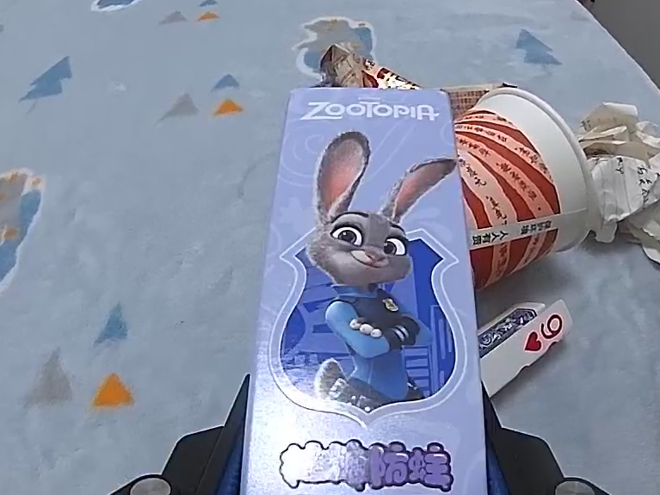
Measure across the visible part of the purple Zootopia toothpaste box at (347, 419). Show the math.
True span ≈ 4.2 cm
Endpoints: (248, 418), (483, 422)
Span in pixels = √((483 − 248)² + (422 − 418)²) = 235 px
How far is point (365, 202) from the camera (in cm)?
11.5
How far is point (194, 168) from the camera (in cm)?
24.9
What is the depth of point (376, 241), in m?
0.110
